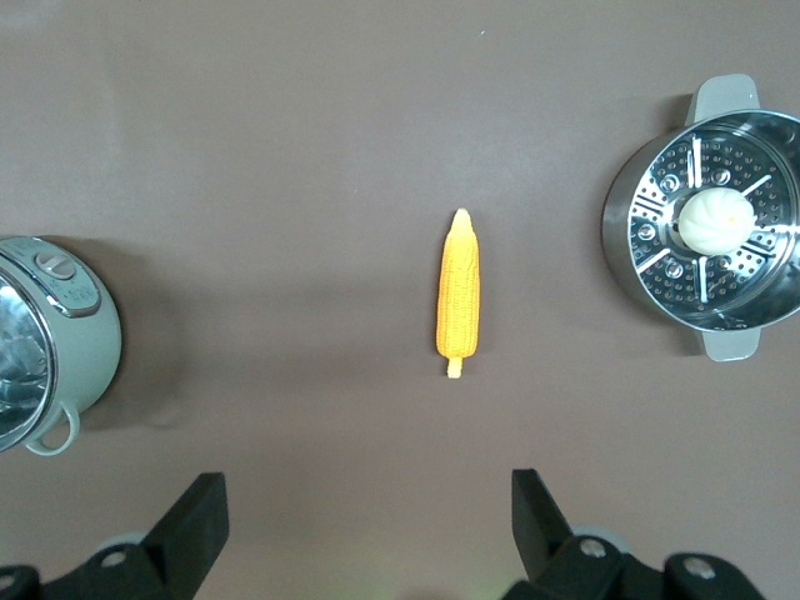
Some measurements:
Which direction, right or left, would a robot push the corn to get it to the lid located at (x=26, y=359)?
left

Is the corn wider than 0.8in across?
yes

